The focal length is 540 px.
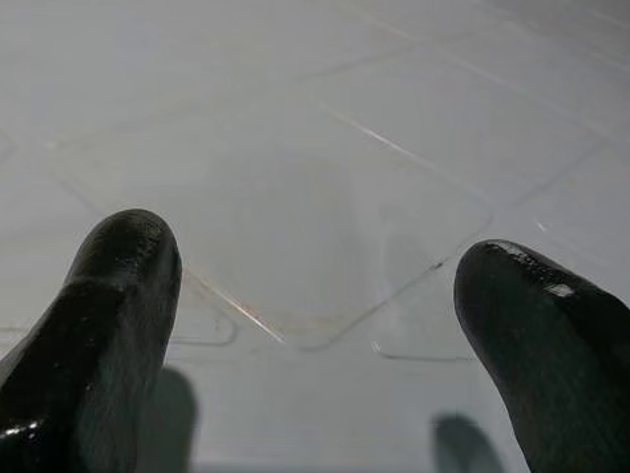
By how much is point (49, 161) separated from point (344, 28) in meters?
0.187

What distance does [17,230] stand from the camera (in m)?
0.140

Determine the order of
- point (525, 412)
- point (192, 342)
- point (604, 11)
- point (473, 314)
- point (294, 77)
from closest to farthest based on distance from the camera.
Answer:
1. point (525, 412)
2. point (473, 314)
3. point (192, 342)
4. point (294, 77)
5. point (604, 11)

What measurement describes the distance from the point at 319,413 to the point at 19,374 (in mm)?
76

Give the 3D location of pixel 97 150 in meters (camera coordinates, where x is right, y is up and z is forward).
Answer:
(-0.070, 0.028, 0.171)

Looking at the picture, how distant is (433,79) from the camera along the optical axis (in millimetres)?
273

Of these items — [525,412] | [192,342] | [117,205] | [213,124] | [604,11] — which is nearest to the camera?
[525,412]

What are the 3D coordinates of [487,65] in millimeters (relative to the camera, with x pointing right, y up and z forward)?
(95, 95, 303)

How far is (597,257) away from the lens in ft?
0.635

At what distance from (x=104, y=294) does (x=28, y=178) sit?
10.5 centimetres

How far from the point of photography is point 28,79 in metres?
0.191

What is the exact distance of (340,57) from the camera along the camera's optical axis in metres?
0.266

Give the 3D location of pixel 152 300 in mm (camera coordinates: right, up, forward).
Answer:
(-25, -10, 83)

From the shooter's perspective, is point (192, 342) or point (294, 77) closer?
point (192, 342)

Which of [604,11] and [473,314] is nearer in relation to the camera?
[473,314]

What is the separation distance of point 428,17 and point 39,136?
0.255 m

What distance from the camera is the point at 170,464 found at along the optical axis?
0.352ft

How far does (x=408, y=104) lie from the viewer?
24.6cm

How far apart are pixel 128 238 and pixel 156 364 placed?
0.85 inches

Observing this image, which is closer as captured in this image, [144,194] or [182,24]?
[144,194]

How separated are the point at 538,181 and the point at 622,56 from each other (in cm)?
22.2

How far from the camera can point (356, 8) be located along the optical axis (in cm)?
32.1

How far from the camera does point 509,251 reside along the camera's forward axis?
96 mm
